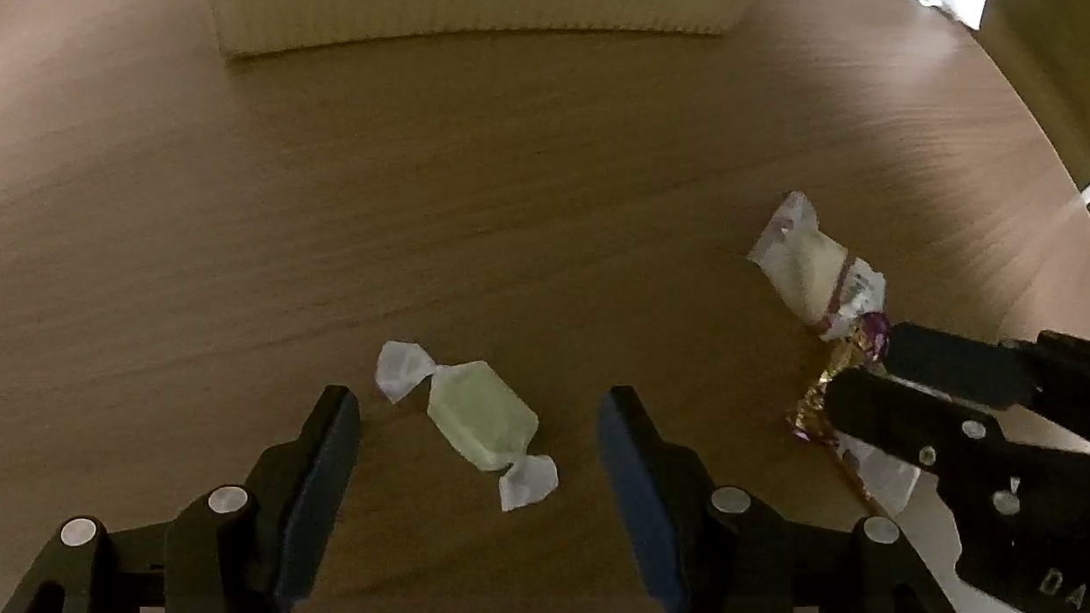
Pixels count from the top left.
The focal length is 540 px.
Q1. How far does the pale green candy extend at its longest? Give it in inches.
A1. 1.1

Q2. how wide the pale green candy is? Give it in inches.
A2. 0.8

